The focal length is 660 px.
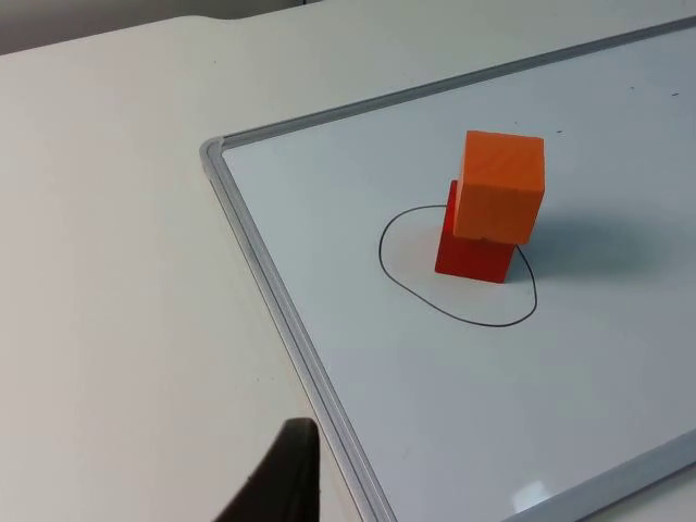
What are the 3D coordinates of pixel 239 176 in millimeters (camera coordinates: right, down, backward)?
(-94, -81, -561)

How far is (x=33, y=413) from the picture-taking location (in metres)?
0.423

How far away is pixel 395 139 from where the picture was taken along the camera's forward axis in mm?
594

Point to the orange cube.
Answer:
(500, 185)

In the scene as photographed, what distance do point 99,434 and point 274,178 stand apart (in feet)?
0.812

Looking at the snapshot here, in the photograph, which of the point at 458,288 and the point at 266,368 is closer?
the point at 266,368

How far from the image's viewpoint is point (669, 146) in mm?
589

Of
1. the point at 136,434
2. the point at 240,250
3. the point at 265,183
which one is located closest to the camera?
the point at 136,434

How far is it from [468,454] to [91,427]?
0.232 meters

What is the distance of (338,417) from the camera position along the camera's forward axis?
0.421 meters

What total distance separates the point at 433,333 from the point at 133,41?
464 mm

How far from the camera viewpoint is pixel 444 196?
1.793 feet

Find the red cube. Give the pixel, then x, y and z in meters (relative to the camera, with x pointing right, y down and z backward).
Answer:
(471, 257), at (0.085, -0.011, -0.471)

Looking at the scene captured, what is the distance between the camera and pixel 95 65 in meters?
0.670

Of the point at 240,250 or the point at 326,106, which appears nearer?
the point at 240,250

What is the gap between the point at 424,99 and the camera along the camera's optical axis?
2.072 feet

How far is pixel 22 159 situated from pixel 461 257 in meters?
0.385

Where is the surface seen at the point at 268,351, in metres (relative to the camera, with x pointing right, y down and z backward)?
(-0.057, 0.054, -0.454)

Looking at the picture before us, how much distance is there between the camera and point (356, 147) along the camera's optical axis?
0.587 metres
